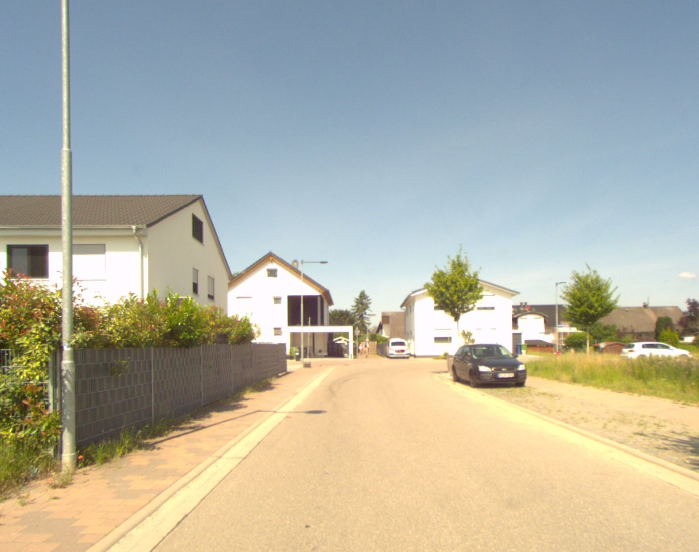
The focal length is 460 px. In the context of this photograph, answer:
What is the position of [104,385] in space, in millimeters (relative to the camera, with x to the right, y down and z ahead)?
(-3506, 1581, 6496)

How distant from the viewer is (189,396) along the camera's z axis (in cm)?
962

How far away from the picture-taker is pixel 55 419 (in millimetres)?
5377

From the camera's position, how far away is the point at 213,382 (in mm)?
11207

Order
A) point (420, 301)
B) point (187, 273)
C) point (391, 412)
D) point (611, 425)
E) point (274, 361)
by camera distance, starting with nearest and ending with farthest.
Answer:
point (611, 425) < point (391, 412) < point (274, 361) < point (187, 273) < point (420, 301)

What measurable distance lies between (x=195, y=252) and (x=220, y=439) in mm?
17720

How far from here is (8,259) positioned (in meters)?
18.0

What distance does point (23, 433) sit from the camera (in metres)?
5.14

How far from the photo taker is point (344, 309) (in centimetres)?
7885

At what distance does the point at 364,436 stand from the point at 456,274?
568 inches

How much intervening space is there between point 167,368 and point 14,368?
331cm

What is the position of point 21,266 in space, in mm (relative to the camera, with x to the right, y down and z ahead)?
(-12445, -267, 17990)

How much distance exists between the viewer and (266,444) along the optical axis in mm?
7300

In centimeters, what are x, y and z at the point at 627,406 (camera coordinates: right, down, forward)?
(653, 305, 1029)

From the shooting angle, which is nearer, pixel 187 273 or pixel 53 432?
pixel 53 432

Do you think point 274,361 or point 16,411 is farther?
point 274,361

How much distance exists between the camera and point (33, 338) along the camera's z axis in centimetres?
532

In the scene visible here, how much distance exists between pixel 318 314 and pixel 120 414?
39.9 m

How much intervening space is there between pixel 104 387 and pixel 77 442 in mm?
922

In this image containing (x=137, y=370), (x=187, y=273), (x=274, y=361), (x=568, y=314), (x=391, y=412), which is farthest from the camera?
(x=568, y=314)

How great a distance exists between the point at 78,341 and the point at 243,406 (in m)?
6.11

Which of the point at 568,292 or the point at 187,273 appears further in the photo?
the point at 568,292

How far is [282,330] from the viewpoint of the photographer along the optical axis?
4244cm
